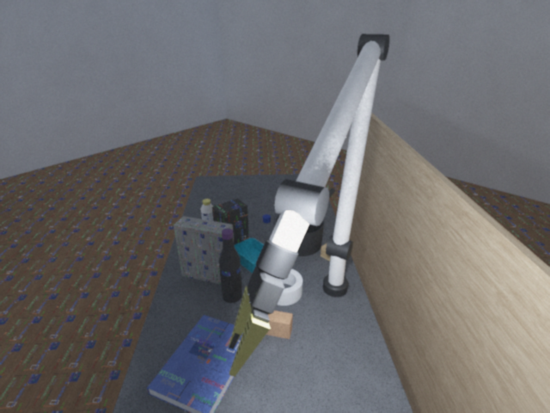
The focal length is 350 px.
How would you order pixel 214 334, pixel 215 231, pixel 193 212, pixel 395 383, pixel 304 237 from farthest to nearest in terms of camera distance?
pixel 193 212
pixel 304 237
pixel 215 231
pixel 214 334
pixel 395 383

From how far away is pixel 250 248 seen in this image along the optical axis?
125.9 centimetres

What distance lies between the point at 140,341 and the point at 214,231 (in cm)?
34.1

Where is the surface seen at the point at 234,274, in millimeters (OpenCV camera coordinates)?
(-114, 191, 980)

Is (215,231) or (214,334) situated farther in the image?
(215,231)

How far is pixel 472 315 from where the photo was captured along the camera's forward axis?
864 mm

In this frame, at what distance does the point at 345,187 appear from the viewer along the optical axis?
92.9 cm

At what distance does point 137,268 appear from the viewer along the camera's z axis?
2177 millimetres

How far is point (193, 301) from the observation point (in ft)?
3.39

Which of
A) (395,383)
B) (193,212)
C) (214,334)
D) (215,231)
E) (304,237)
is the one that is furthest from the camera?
(193,212)

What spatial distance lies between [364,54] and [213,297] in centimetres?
76.7

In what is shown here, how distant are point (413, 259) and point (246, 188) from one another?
83.7 centimetres

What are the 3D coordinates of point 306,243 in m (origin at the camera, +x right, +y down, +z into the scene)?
(0.107, 0.128, 1.195)

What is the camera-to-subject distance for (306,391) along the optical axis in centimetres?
78.7

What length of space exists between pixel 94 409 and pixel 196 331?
871 mm

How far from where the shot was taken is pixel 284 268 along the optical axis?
49.5 cm

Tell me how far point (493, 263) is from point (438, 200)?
273 millimetres

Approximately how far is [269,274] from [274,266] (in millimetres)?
15

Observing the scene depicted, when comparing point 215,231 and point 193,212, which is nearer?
point 215,231

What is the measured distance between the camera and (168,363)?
82.4 cm

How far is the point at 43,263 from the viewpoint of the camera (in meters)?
2.22

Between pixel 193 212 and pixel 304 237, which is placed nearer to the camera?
pixel 304 237

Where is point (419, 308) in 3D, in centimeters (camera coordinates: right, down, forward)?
(47.6, 33.5, 115.2)
